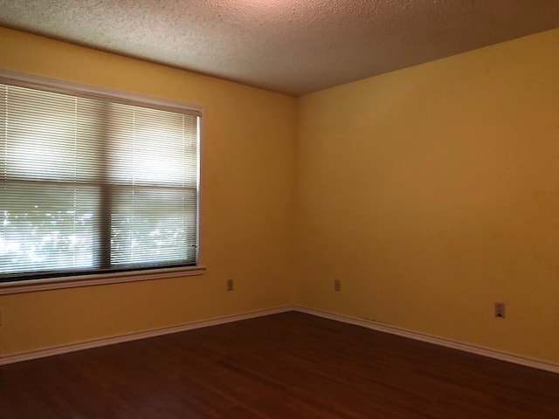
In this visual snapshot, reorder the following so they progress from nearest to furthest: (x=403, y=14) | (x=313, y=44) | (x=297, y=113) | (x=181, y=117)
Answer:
(x=403, y=14), (x=313, y=44), (x=181, y=117), (x=297, y=113)

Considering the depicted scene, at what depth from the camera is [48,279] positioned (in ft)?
11.3

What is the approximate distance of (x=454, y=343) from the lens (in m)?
3.75

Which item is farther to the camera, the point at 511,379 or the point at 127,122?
the point at 127,122

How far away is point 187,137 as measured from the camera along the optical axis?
429cm

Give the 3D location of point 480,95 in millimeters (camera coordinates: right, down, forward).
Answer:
(1594, -902, 3623)

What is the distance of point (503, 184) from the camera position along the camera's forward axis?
3477mm

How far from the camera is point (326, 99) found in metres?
4.88

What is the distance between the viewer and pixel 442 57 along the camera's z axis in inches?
151

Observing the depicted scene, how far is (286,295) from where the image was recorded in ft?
16.8

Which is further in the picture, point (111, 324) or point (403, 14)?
point (111, 324)

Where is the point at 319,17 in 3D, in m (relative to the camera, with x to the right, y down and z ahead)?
(0.27, -1.28, 3.05)

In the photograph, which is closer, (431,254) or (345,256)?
(431,254)

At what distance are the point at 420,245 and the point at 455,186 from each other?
0.60m

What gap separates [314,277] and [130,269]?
1.96 m

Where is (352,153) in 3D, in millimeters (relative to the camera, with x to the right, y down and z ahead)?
(733, -566, 4598)

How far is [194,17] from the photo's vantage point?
121 inches

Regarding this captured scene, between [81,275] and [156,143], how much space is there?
4.24 feet

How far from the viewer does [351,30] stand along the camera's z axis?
10.8 feet

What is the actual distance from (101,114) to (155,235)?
3.66 feet

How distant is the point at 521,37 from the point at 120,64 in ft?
10.4

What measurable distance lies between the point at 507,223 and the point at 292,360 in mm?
1920

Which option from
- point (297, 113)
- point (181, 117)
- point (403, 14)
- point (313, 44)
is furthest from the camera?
point (297, 113)
